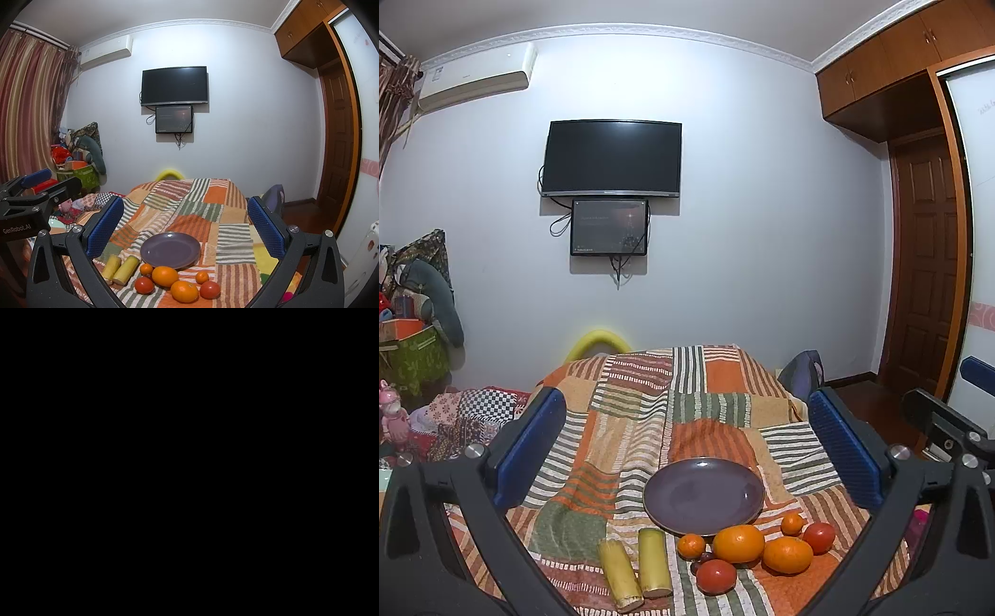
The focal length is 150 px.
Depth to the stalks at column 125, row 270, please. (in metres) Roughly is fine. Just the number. 0.3
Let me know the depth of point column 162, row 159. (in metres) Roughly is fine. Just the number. 1.6
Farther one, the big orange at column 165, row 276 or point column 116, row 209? big orange at column 165, row 276
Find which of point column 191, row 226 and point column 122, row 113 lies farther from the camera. point column 122, row 113
